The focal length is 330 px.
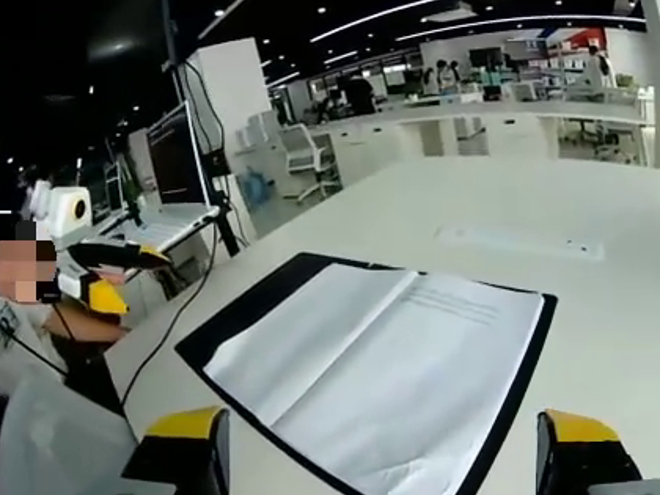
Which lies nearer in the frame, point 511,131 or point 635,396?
point 635,396

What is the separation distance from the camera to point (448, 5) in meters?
4.68

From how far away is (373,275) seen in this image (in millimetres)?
510

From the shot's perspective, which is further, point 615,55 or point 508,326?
point 615,55

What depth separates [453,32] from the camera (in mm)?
4978

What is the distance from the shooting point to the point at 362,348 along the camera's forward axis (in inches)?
14.28

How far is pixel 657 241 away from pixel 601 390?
0.36m

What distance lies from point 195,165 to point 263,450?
1.846 feet

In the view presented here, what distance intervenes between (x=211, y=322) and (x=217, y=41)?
17.140ft

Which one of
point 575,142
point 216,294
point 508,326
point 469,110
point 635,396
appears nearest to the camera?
point 635,396

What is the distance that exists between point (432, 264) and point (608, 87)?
14.724ft

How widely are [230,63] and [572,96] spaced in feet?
15.38

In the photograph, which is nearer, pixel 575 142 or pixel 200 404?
pixel 200 404

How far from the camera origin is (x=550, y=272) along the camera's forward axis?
385 millimetres

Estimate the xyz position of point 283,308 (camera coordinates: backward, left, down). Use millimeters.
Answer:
(-504, 73, 93)

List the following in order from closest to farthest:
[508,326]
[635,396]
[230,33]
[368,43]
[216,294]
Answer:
[635,396], [508,326], [216,294], [230,33], [368,43]

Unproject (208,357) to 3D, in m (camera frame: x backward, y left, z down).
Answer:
(-0.445, 0.183, 0.156)

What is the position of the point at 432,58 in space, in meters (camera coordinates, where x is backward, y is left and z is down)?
(-5.057, -1.708, -3.431)

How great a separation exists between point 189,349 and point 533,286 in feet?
1.69

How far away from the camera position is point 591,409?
0.20 m

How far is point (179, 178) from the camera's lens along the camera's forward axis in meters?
0.73

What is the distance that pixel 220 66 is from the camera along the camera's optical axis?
4055 mm

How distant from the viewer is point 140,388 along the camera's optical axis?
1.370 ft
